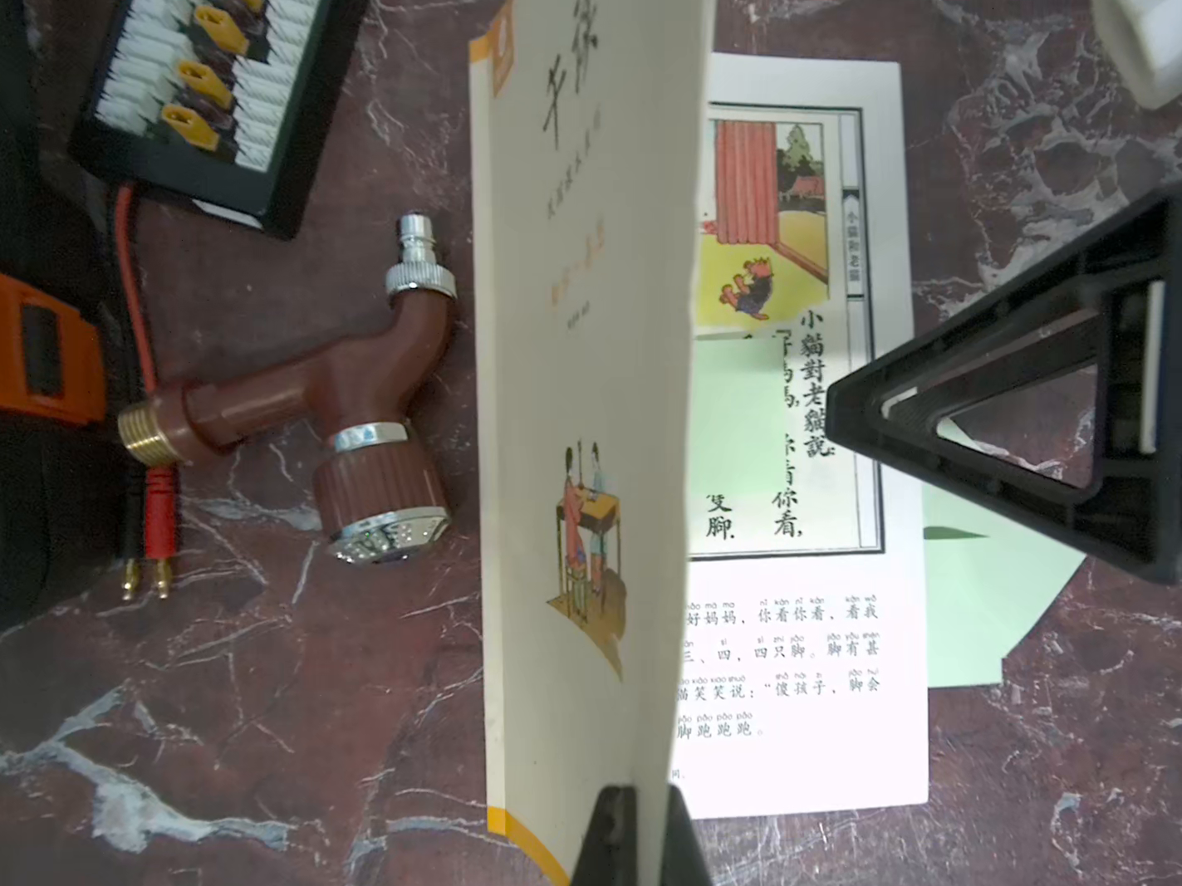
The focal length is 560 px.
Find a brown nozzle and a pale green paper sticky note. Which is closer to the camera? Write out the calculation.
Brown nozzle: pixel (347, 386), depth ≈ 17.7 cm
Pale green paper sticky note: pixel (734, 418), depth ≈ 21.1 cm
Comparison: 17.7 < 21.1
Answer: brown nozzle
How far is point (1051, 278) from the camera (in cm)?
11.5
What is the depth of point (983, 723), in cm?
21.3
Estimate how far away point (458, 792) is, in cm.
19.9
